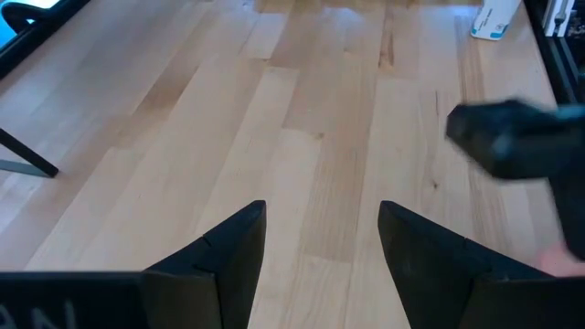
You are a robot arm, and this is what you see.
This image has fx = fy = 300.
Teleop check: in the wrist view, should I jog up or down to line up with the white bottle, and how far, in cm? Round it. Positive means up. 10
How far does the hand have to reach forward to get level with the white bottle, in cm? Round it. 30
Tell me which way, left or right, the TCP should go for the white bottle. right
